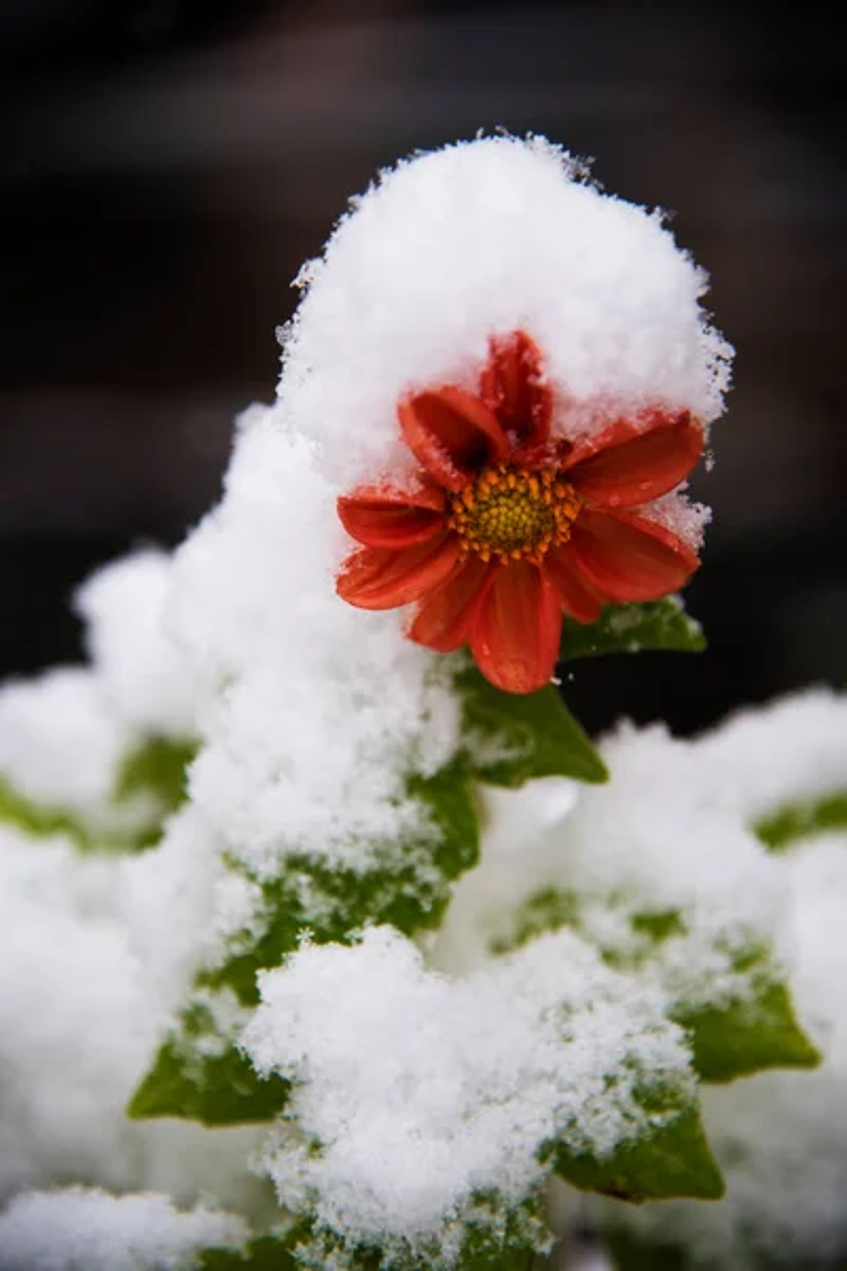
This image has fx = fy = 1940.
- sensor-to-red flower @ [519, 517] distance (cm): 35
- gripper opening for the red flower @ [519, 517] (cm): 7
